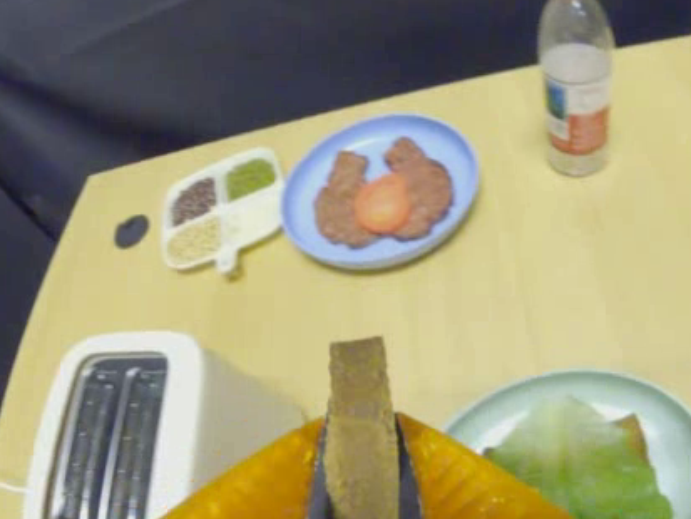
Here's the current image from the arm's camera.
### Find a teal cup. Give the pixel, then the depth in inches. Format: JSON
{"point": null, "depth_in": null}

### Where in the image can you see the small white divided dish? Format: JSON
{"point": [221, 208]}

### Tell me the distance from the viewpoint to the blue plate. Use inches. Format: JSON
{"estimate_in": 20.7}

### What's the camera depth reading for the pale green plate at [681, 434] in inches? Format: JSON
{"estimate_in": 11.6}

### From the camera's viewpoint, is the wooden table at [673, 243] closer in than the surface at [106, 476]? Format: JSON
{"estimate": false}

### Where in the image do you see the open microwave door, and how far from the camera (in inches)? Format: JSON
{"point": null, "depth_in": null}

